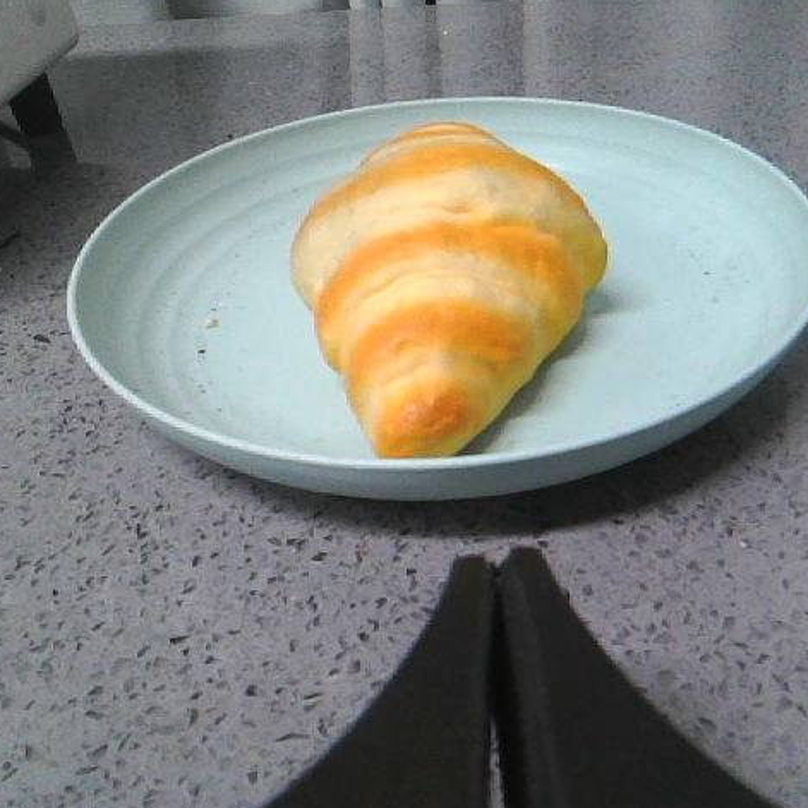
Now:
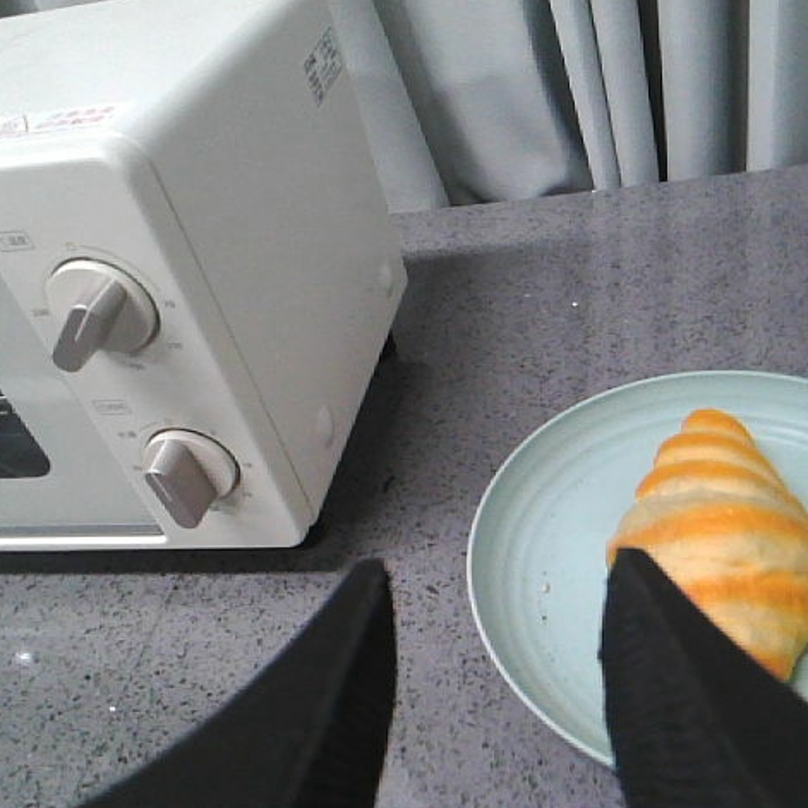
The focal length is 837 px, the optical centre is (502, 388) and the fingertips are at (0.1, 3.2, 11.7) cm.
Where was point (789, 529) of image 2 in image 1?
[532, 169]
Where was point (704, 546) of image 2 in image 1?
[414, 190]
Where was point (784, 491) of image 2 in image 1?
[532, 159]
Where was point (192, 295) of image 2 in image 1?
out of view
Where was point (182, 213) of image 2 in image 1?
out of view
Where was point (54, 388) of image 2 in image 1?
out of view
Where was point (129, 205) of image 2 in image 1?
out of view
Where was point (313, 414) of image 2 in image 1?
out of view
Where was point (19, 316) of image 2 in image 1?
out of view
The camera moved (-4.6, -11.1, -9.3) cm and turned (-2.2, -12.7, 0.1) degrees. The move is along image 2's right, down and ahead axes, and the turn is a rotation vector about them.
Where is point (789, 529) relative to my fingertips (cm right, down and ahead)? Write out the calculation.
In image 1: (532, 169)
Lens distortion: small
Corrected for the turn = (532, 169) rotated by (2.2, 12.7, -0.1) degrees = (723, 126)
Disparity in y = 126 - 529 = -403 px
Pixels from centre = 126 - 388 = -262 px
Depth = (focal length * move down - pixels from centre * move ahead) / disparity = (837 * (-11.1) - (-262) * (-9.3)) / (-403) = (-9290.7 - 2436.6) / (-403) = -11727.3 / (-403) = 29.1 cm
Right of the camera = (x - centre x) * depth / focal length = (789 - 502) * 29.1 / 837 = 10.0 cm
Down from the camera = (y - centre y) * depth / focal length = (529 - 388) * 29.1 / 837 = 4.9 cm
Offset = (right, down, depth) - fingertips = (10.0, 4.9, 29.1) - (0.1, 3.2, 11.7) = (9.9, 1.7, 17.4) cm
Between the fingers? no
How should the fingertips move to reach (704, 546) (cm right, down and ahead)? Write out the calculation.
In image 1: (414, 190)
Lens distortion: small
Corrected for the turn = (414, 190) rotated by (2.2, 12.7, -0.1) degrees = (600, 155)
Disparity in y = 155 - 546 = -391 px
Pixels from centre = 155 - 388 = -233 px
Depth = (focal length * move down - pixels from centre * move ahead) / disparity = (837 * (-11.1) - (-233) * (-9.3)) / (-391) = (-9290.7 - 2166.9) / (-391) = -11457.6 / (-391) = 29.3 cm
Right of the camera = (x - centre x) * depth / focal length = (704 - 502) * 29.3 / 837 = 7.1 cm
Down from the camera = (y - centre y) * depth / focal length = (546 - 388) * 29.3 / 837 = 5.5 cm
Offset = (right, down, depth) - fingertips = (7.1, 5.5, 29.3) - (0.1, 3.2, 11.7) = (7.0, 2.3, 17.6) cm
Between the fingers? no
